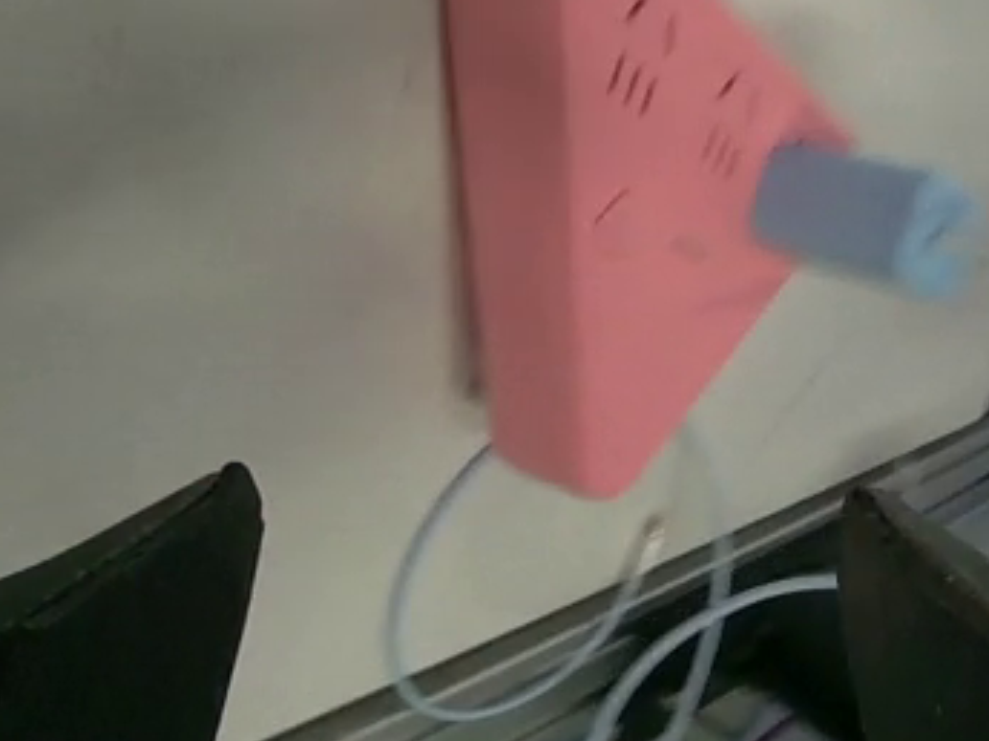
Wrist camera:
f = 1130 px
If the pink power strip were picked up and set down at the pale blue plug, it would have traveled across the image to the right.
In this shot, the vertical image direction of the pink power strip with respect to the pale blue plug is up.
